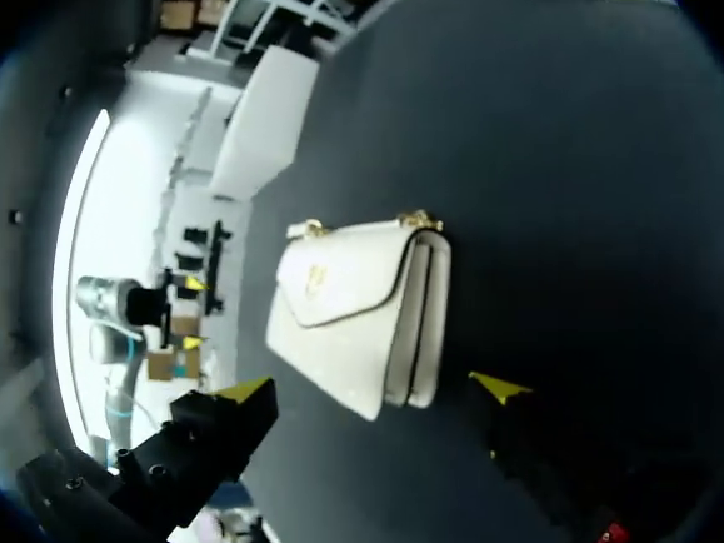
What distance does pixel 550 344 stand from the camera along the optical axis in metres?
0.124

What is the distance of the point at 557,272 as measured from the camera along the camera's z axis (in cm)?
12.8

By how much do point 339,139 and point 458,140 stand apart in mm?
217

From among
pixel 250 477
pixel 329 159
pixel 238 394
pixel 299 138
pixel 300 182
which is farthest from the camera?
pixel 250 477

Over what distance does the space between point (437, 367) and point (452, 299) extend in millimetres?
51

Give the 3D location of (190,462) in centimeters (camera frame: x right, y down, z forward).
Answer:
(-4.6, 4.9, 4.5)

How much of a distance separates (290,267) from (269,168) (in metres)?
0.370

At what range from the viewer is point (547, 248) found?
5.29 inches

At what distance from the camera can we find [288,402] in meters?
0.377

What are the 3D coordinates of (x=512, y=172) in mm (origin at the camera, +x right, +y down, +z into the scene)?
(105, -71, 157)

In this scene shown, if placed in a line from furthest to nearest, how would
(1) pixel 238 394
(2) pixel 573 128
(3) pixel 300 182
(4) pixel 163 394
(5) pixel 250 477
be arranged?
(4) pixel 163 394 → (5) pixel 250 477 → (3) pixel 300 182 → (2) pixel 573 128 → (1) pixel 238 394

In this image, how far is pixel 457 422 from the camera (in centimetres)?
16.3

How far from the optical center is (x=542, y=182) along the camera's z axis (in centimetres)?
13.8

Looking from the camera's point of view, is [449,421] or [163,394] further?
[163,394]

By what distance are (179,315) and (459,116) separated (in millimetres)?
2726

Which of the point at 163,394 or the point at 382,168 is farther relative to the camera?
the point at 163,394

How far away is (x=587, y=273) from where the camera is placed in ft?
0.368

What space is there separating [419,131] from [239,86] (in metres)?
3.328

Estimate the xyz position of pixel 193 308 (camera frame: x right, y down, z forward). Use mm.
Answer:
(-1647, 345, 2197)

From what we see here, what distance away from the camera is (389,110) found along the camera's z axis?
276 millimetres

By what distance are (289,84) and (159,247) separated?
1.732 m

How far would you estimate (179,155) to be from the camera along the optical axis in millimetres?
1595
